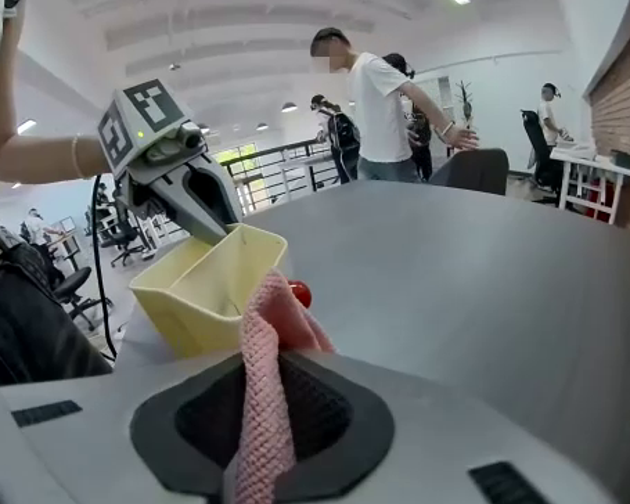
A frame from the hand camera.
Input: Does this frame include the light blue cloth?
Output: no
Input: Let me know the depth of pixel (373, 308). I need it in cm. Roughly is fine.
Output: 23 centimeters
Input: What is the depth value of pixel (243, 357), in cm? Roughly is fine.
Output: 8 centimeters
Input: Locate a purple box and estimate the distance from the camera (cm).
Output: I'd need a view that shows the purple box, and this one doesn't.
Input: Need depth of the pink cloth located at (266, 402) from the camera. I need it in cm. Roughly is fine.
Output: 8 centimeters
